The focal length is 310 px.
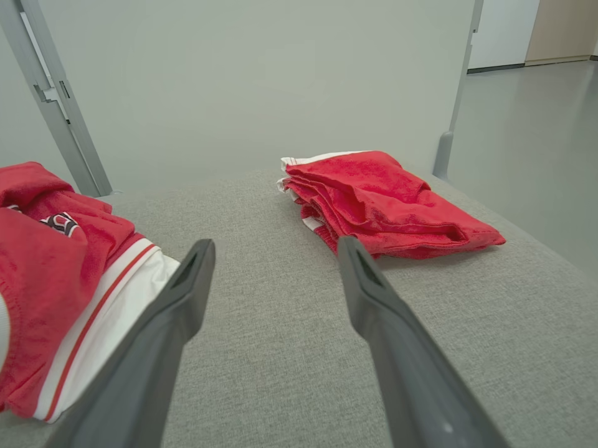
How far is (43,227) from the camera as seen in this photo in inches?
7.47

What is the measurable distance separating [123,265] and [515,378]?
28.5 cm

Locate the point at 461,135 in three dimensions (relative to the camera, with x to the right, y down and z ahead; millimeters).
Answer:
(992, -542, 1976)

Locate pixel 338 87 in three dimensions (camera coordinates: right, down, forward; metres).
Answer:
(0.099, -0.341, 0.779)

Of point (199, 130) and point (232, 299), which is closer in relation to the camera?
point (232, 299)

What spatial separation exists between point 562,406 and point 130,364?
24.4 cm

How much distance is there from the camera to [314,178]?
30.1 centimetres

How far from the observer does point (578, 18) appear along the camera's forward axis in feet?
10.627

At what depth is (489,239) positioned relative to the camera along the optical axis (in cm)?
28.2

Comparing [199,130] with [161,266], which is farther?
[199,130]

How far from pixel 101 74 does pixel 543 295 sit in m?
0.785

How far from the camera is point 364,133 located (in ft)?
2.860

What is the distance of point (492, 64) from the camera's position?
333.7cm

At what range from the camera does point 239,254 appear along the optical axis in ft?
0.952

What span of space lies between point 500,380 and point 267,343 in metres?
0.149

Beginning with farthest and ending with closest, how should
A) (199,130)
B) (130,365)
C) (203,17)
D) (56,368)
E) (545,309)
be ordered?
(199,130), (203,17), (545,309), (56,368), (130,365)

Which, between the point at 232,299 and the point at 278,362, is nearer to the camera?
the point at 278,362

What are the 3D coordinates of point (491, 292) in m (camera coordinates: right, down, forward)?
(0.152, 0.055, 0.259)

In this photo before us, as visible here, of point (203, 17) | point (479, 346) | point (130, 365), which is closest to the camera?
point (130, 365)

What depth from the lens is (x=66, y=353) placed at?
189 millimetres

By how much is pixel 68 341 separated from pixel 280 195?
26.6 centimetres

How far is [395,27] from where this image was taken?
751 millimetres

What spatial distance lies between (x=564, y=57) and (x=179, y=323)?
4.771 m
